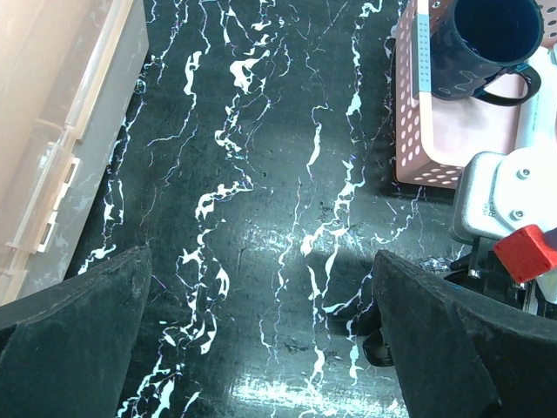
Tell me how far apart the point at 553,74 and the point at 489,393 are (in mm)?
492

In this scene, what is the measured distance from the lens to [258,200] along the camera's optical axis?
14.71 inches

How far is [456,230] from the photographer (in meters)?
0.183

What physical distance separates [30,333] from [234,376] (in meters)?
0.293

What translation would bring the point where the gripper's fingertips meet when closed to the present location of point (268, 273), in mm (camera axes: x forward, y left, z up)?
(210, 3, -43)

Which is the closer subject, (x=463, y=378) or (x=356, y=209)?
(x=463, y=378)

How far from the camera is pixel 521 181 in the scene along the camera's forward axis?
170 mm

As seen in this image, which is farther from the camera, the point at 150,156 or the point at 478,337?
the point at 150,156

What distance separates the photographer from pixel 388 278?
13.2 cm

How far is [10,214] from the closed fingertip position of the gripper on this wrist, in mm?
165

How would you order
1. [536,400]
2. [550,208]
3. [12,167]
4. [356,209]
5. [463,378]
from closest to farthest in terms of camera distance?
[536,400], [463,378], [550,208], [12,167], [356,209]

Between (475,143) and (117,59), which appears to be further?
(475,143)

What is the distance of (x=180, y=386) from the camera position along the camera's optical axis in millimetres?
327

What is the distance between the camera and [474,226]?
0.562ft

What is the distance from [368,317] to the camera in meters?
0.363

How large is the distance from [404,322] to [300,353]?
9.83 inches

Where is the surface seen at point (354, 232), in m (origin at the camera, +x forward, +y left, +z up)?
(0.380, -0.076, -0.023)

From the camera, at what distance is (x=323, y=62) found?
418mm

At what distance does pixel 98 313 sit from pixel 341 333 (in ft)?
0.957

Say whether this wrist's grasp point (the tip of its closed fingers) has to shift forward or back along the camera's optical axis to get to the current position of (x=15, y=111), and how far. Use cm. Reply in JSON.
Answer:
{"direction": "forward", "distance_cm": 5.1}

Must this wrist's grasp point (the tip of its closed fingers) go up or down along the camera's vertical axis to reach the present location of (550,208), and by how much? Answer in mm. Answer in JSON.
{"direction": "up", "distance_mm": 19}

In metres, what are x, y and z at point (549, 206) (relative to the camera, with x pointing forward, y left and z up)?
(0.165, -0.117, 0.001)

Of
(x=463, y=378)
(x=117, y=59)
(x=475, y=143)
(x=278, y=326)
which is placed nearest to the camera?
(x=463, y=378)

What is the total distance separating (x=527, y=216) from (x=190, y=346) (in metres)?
0.281

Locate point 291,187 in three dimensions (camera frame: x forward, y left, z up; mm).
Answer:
(381, -13, 21)

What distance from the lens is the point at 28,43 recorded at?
0.652ft

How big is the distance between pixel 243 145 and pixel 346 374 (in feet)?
0.796
